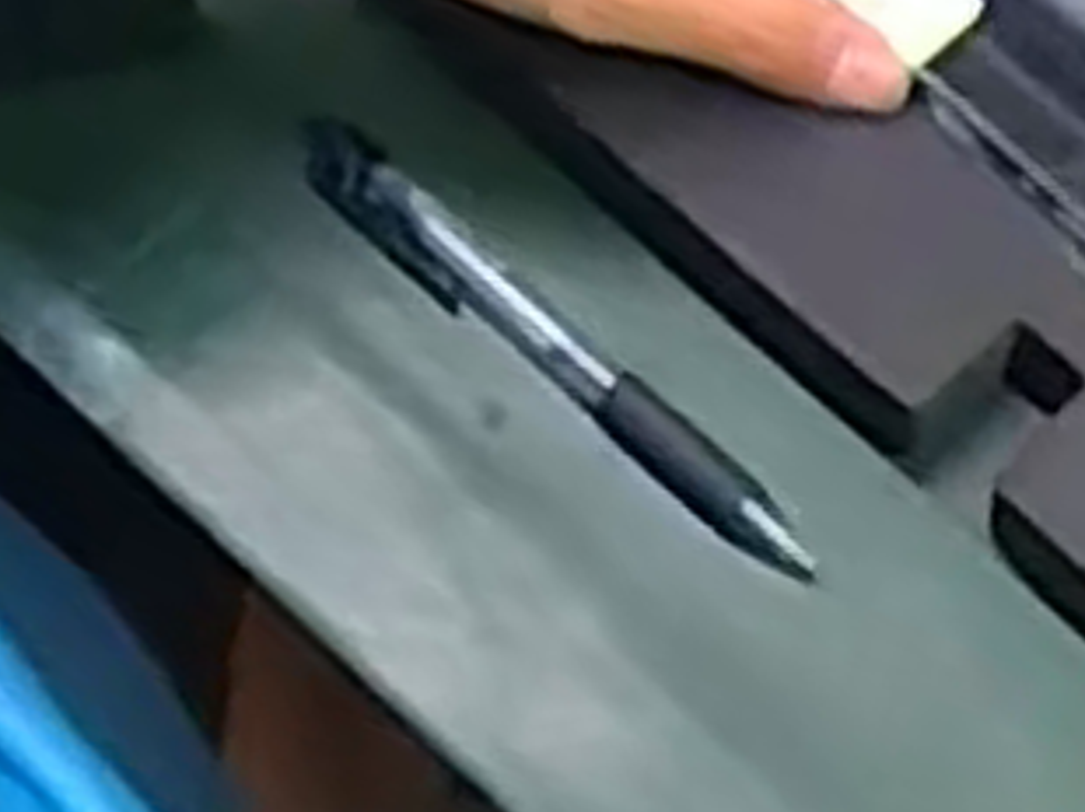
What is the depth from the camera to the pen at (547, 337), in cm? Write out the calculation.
Edges: (308, 140), (812, 582)
Actual size parallel to the image plane: about 13.3 cm
Apparent size = sqrt((812 - 308)^2 + (582 - 140)^2) = 670 px
Focal length: about 2700 px
Depth = focal length * actual size / apparent size = 2700 * 13.3 / 670 = 53.6 cm
